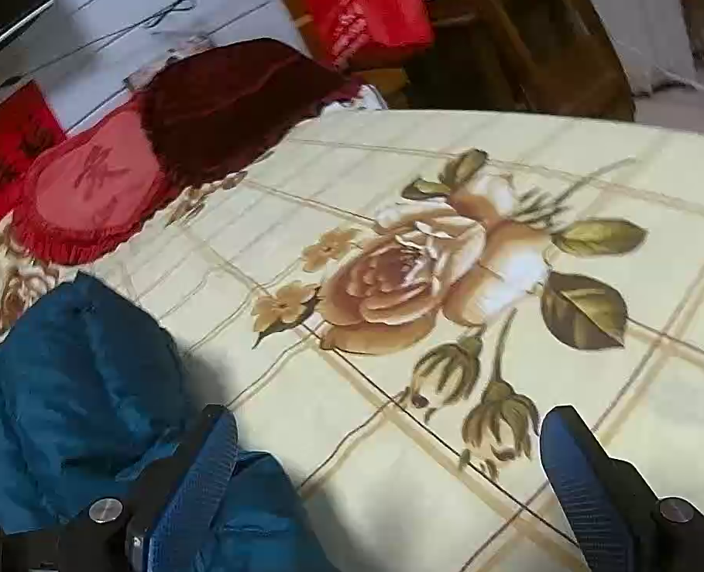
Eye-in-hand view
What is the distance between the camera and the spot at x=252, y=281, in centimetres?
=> 43.0 cm from the camera.
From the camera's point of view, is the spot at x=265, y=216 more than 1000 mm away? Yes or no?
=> no
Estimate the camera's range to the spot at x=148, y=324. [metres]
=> Around 0.287 m.
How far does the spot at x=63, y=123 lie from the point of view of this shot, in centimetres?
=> It's about 93.3 cm away.
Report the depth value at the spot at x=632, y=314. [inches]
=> Maybe 8.6 in.
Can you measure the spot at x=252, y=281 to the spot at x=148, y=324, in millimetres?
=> Roughly 151 mm in a straight line.
